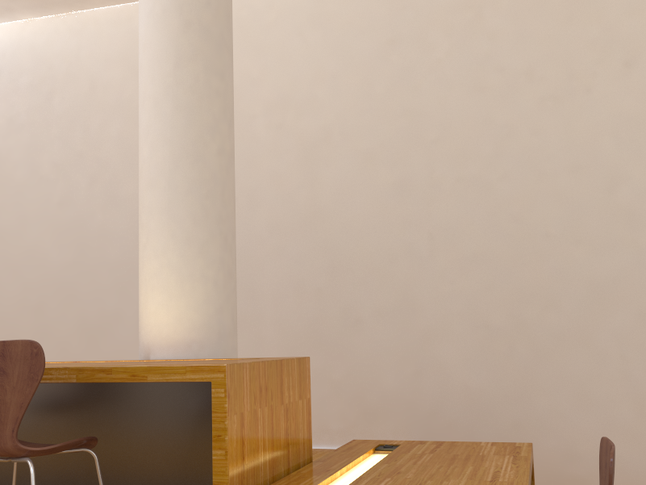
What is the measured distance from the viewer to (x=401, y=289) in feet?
14.5

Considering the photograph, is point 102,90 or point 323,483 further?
point 102,90

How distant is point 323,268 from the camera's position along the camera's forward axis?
181 inches

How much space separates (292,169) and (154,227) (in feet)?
6.09

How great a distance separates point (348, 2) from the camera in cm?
477

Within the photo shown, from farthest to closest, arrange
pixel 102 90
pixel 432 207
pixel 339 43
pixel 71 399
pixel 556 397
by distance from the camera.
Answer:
pixel 102 90, pixel 339 43, pixel 432 207, pixel 556 397, pixel 71 399

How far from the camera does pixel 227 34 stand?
3248 millimetres

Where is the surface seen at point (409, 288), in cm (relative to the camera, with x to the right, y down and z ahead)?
(53, 28, 442)

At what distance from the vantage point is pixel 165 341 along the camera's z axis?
2922mm

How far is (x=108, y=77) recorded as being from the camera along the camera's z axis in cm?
526

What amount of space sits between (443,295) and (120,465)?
224cm

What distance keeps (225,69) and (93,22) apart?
266cm

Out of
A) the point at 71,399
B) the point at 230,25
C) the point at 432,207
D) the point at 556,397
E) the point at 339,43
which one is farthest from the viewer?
the point at 339,43

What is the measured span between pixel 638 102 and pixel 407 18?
1489 millimetres

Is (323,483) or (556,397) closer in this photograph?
(323,483)

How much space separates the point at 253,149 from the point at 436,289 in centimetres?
155

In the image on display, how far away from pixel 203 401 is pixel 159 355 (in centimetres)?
30

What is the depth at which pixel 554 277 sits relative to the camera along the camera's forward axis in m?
4.18

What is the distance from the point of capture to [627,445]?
3.96 meters

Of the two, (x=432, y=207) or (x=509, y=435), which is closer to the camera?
(x=509, y=435)

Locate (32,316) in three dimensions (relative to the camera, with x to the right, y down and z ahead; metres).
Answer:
(-2.14, 0.55, 5.20)

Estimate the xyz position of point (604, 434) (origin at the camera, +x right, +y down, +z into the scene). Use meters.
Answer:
(1.57, 1.07, 4.00)

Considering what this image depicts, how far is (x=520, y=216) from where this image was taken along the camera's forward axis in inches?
169
